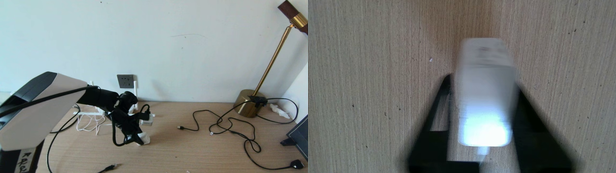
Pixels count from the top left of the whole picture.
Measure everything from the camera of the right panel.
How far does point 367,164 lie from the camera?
0.549 feet

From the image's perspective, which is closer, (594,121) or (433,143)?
(433,143)

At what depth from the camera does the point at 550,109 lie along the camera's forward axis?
0.517ft

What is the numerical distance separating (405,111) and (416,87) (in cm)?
2.5

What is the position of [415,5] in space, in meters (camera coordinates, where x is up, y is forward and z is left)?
(0.063, 0.134, 0.036)

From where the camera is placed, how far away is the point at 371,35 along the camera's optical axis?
0.464 ft

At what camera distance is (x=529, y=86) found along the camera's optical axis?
0.497ft

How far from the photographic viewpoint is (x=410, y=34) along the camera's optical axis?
0.140 m

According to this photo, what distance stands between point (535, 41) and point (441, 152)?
0.118 m

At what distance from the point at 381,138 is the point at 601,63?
211 mm

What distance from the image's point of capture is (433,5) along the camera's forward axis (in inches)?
5.28

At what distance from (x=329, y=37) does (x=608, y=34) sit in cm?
23.1

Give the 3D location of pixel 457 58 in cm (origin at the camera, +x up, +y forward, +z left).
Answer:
(2.3, 14.4, 0.3)

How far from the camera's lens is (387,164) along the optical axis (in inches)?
6.62

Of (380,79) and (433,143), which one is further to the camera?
(380,79)

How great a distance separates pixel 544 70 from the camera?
0.148 m
